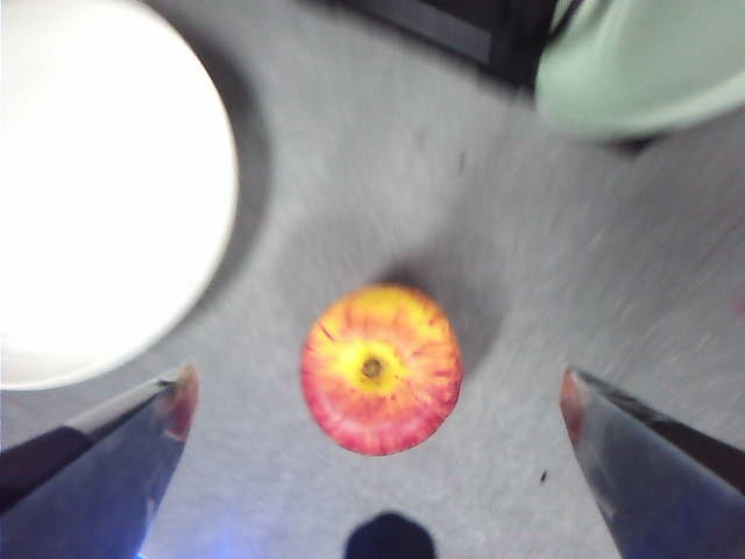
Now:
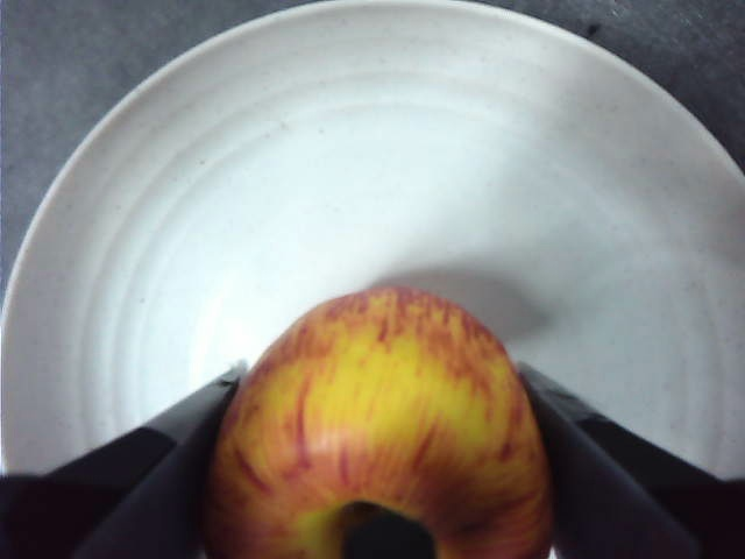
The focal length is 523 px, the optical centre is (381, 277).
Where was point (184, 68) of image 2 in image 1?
out of view
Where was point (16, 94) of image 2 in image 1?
out of view
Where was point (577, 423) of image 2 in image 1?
on the gripper
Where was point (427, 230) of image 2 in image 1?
[44, 104]
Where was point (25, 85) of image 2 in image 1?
out of view
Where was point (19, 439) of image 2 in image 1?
out of view
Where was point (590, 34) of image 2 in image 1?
out of view
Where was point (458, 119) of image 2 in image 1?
[32, 45]
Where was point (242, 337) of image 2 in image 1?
out of view
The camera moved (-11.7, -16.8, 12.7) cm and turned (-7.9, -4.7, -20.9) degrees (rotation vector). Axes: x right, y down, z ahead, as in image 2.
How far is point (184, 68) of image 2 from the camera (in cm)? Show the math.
In image 1: out of view, so can't triangulate
Depth ≈ 12.7 cm
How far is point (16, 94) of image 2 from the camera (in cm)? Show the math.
In image 1: out of view, so can't triangulate
Depth ≈ 15.9 cm
